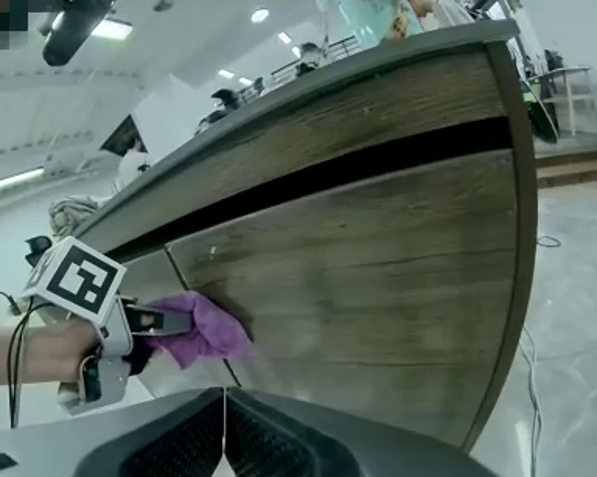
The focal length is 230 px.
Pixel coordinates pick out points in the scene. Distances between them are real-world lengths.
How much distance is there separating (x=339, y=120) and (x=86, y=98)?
161.47 inches

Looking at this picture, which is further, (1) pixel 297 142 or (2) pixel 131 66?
(2) pixel 131 66

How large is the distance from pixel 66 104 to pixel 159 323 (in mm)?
4035

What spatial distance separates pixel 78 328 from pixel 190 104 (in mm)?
3859

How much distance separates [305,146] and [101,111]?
4.546 metres

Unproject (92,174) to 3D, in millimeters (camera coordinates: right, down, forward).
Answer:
(-4489, -1676, 4034)

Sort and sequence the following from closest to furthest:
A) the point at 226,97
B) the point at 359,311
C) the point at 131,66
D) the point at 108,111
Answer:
the point at 359,311 < the point at 226,97 < the point at 131,66 < the point at 108,111

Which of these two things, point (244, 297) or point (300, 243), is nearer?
point (300, 243)

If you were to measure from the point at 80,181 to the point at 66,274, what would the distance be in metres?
5.926

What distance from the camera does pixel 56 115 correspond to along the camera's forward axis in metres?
2.132

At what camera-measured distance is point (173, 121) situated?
3032 mm

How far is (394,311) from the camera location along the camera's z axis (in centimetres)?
23.0

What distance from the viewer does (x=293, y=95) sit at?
0.578 ft

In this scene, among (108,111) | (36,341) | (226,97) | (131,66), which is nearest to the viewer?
(36,341)

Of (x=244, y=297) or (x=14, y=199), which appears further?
(x=14, y=199)

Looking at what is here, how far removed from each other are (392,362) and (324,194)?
0.649ft

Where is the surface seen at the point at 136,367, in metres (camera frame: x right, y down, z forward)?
(-0.184, 0.151, 0.205)

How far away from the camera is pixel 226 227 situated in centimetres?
24.3

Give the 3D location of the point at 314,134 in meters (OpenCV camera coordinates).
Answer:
(0.015, -0.082, 0.189)

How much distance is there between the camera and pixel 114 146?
11.788 ft

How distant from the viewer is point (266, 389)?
1.089 feet

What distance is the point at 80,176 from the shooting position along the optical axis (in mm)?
3729

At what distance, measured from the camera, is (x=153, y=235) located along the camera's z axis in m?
0.274
